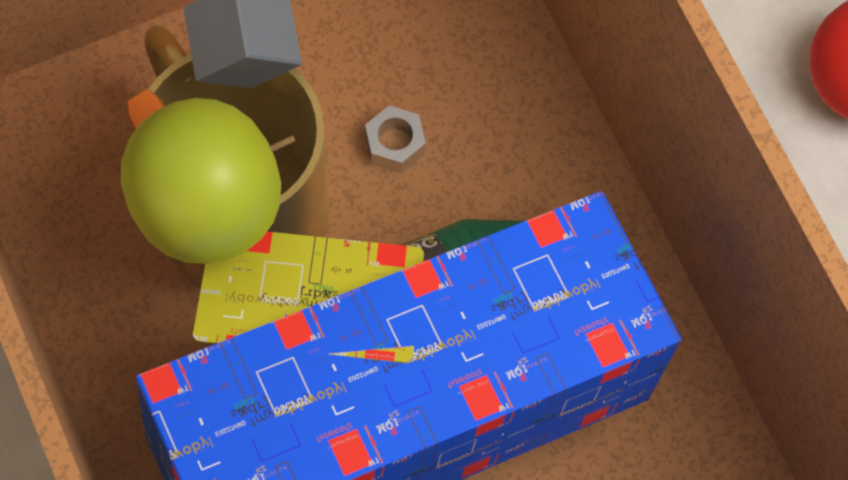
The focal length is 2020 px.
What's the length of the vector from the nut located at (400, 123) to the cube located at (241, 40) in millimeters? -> 150
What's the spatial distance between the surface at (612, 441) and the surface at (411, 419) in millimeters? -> 159
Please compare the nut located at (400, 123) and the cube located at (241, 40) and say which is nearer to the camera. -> cube
